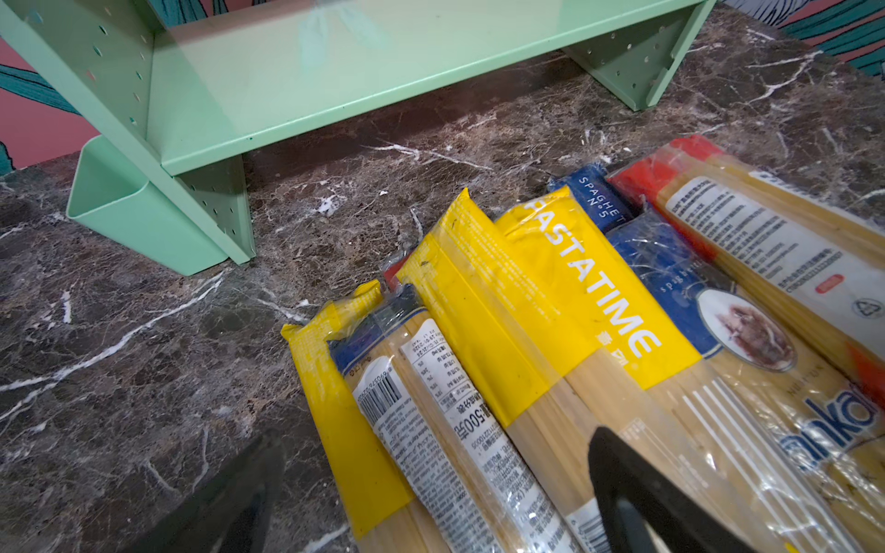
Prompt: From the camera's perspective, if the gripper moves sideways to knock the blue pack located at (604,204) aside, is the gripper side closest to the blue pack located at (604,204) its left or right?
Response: right

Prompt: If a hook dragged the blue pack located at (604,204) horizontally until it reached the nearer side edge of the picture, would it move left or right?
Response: right

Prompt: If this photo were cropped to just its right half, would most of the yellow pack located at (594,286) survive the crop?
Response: yes

